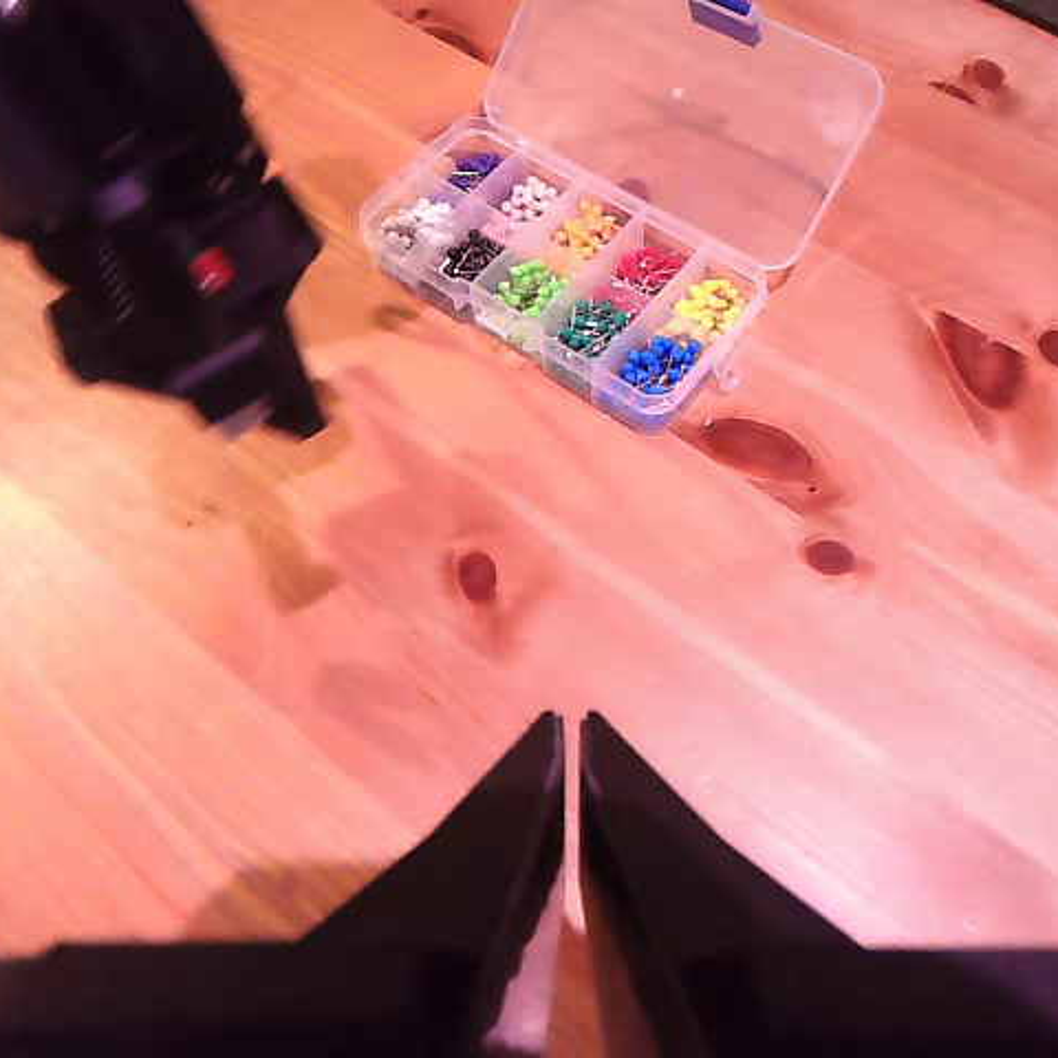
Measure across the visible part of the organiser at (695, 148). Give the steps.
Actual size ~ 12.4 cm
Edge pixels: (489, 83), (785, 268)
Apparent size = sqrt((785 - 489)**2 + (268 - 83)**2) = 349 px
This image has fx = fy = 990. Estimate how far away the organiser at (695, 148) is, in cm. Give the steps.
Depth = focal length * actual size / apparent size = 990 * 12.4 / 349 = 35.2 cm
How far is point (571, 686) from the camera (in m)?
0.272
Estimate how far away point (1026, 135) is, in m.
0.363
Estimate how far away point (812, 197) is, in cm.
35.2
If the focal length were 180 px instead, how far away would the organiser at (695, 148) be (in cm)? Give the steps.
Depth = focal length * actual size / apparent size = 180 * 12.4 / 349 = 6.4 cm
